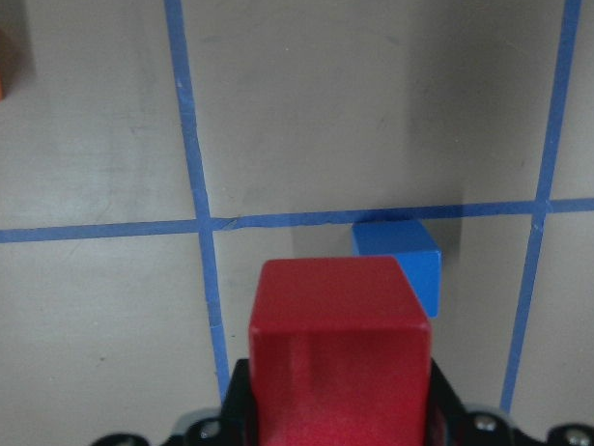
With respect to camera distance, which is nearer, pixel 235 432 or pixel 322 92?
pixel 235 432

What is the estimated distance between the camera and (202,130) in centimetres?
28.8

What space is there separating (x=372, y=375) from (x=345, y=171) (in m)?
0.192

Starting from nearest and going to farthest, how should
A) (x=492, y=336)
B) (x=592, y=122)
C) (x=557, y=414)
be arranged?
(x=592, y=122)
(x=492, y=336)
(x=557, y=414)

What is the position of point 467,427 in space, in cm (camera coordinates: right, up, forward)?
(4.1, -5.0, 10.9)

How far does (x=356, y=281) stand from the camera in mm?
147

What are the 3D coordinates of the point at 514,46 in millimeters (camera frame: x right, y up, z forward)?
(133, 108, 273)

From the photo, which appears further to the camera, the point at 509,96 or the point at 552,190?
the point at 552,190

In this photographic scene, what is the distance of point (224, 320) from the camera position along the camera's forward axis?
1.128 feet

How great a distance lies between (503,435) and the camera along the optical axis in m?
0.105

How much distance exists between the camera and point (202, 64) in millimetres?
272

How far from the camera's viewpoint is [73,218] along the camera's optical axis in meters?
0.309

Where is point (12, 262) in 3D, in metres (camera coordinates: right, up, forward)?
(-0.203, -0.028, 0.320)

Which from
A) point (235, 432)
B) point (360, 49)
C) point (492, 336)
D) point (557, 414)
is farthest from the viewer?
point (557, 414)

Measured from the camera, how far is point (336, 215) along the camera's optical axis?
313mm

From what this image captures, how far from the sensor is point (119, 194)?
0.994ft

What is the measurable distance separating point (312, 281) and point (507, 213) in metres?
0.221

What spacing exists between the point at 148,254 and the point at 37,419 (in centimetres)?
19.0

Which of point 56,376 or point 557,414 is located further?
point 557,414

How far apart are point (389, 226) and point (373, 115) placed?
7.5 centimetres

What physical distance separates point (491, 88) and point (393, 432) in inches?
9.09

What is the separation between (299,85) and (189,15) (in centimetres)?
7.5

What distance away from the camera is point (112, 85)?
27.6 centimetres
